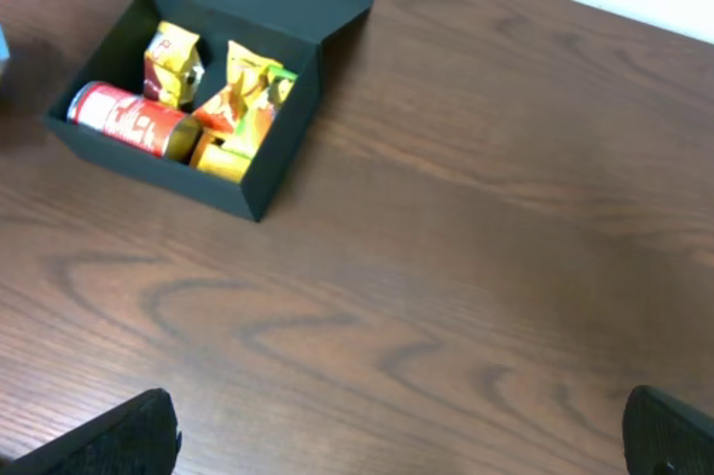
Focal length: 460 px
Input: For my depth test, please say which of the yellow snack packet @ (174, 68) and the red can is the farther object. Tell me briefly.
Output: The farther one is the yellow snack packet.
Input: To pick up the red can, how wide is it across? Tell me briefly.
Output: About 1.8 inches, judging by the image.
